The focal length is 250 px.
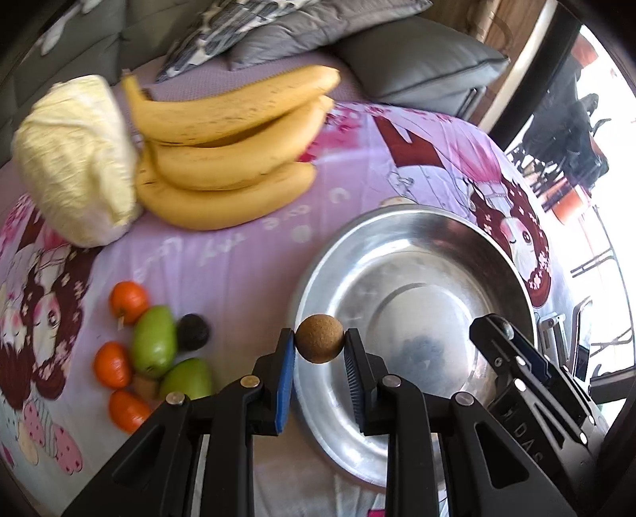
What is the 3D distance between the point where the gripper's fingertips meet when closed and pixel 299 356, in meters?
0.03

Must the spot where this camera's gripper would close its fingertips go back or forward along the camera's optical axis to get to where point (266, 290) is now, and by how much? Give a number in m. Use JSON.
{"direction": "forward", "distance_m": 0.057}

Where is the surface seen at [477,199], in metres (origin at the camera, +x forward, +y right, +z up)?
(0.254, 0.207, 0.096)

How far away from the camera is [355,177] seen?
9.59 inches

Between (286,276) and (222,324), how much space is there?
6.3 centimetres

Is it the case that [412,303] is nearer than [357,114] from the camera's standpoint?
Yes

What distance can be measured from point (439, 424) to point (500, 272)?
7.78 inches

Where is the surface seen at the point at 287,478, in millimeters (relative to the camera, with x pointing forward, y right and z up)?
(132, -22, -151)

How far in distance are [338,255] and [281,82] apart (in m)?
0.15

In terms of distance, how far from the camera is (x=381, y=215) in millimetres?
186

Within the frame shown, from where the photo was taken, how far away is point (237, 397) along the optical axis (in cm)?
7.2

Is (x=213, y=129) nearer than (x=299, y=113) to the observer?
Yes

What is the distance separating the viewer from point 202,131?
0.14 meters

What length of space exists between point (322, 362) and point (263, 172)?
0.482 feet

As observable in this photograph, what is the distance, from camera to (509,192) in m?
0.27

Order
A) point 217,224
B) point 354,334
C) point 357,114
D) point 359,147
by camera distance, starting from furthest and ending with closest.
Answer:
point 357,114, point 359,147, point 217,224, point 354,334

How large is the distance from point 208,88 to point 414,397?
0.48m

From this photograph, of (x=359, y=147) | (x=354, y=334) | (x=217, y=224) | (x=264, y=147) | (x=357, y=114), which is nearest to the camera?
(x=354, y=334)

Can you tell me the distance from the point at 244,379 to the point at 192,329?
9.5 centimetres

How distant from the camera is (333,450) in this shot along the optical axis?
124 mm

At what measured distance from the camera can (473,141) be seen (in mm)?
306

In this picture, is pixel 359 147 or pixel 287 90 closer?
pixel 287 90

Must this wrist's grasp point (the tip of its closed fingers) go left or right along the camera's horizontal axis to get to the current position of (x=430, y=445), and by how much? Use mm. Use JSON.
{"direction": "right", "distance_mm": 31}

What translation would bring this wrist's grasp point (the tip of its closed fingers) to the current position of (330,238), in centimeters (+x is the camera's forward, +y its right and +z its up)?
(4.4, 1.0, 6.0)

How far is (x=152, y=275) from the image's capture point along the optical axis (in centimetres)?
17.9

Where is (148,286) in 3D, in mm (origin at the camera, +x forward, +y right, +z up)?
(175, -146, -11)

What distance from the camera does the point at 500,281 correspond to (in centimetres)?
19.4
